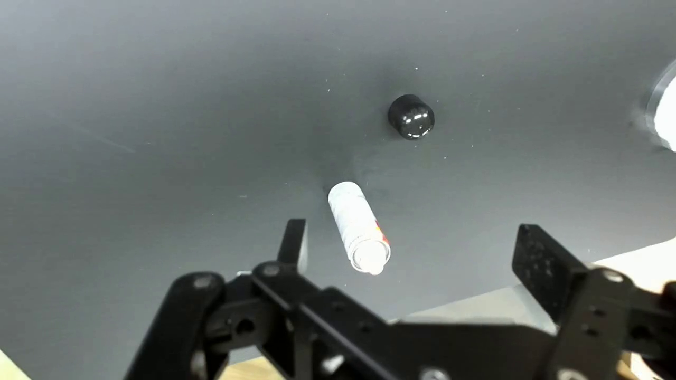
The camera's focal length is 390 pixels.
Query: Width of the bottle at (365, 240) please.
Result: 51 mm
